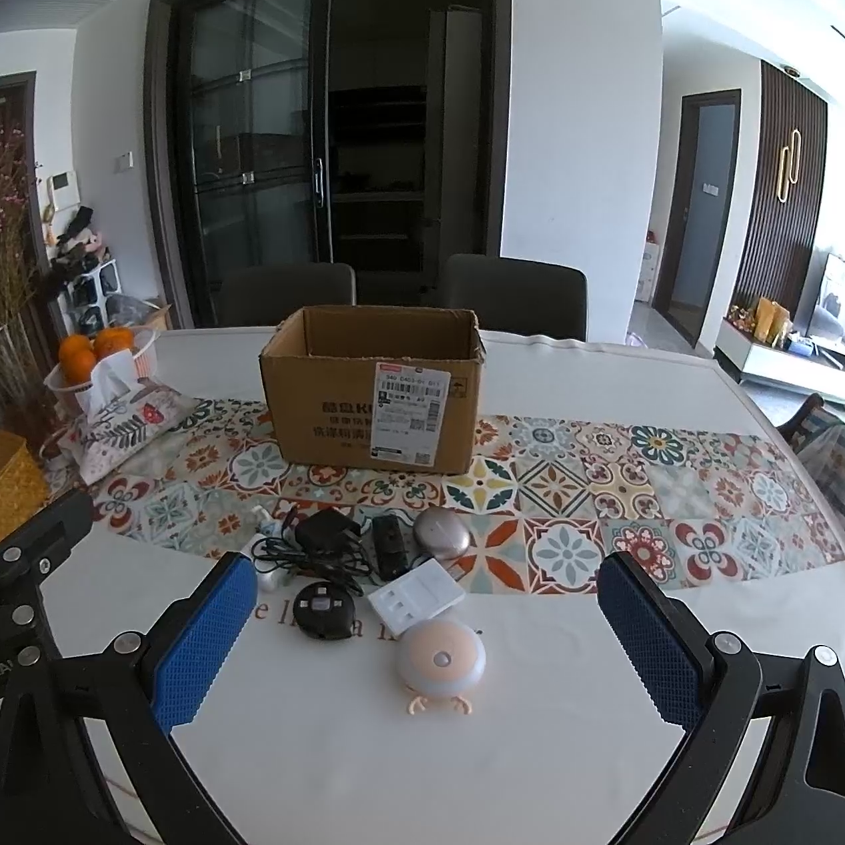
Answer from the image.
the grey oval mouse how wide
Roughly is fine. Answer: Roughly 0.05 m.
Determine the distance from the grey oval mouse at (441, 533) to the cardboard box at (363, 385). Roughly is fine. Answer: Roughly 0.17 m.
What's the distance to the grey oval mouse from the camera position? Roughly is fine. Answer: Roughly 0.39 m.
